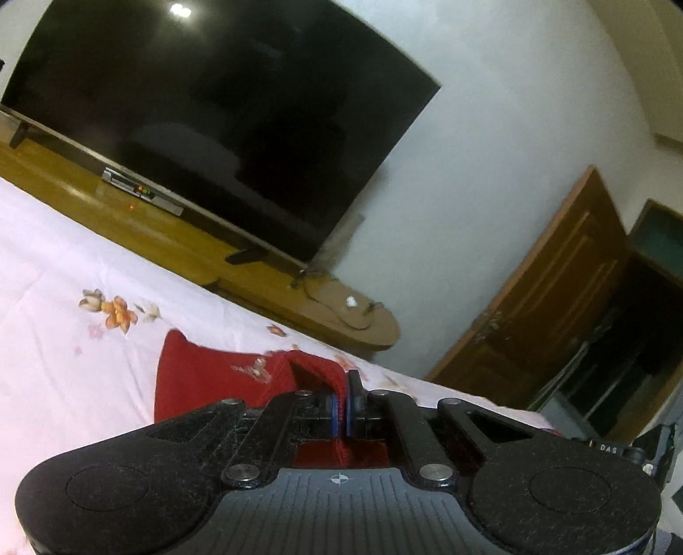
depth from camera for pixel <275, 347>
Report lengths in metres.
0.455 metres
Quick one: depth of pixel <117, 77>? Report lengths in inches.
23.4 inches
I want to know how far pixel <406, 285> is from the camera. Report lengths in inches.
55.5 inches
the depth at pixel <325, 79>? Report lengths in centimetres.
75.5 centimetres
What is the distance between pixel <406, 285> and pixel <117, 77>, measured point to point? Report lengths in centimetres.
132.4 centimetres
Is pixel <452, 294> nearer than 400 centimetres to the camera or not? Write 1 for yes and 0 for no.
1
